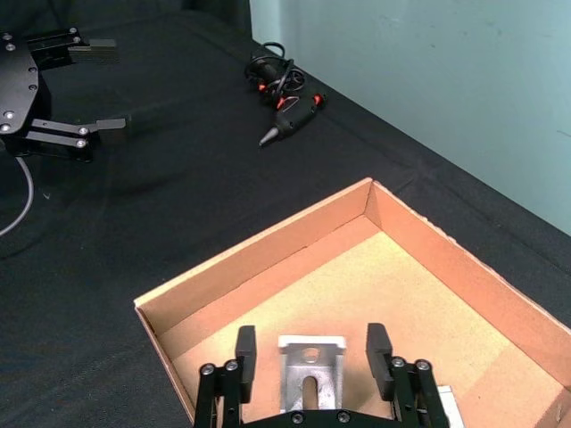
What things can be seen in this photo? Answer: A shallow cardboard box, a metal bracket, a white item, a corded black tool with a pointed tip, and parts of two black grippers are in view.
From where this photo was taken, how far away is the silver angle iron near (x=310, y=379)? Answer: ~211 mm
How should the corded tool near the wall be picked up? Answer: By its black body, keeping clear of the pointed tip and the cord
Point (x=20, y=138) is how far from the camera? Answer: ~223 mm
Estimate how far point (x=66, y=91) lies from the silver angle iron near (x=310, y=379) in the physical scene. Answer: ~459 mm
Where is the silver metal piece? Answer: Inside the cardboard box
